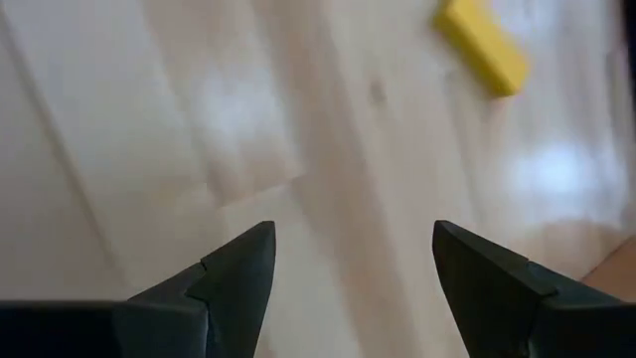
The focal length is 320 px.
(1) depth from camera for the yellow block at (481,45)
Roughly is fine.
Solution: around 0.20m
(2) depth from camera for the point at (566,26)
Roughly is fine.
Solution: around 0.27m
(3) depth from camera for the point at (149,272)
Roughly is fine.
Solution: around 0.13m
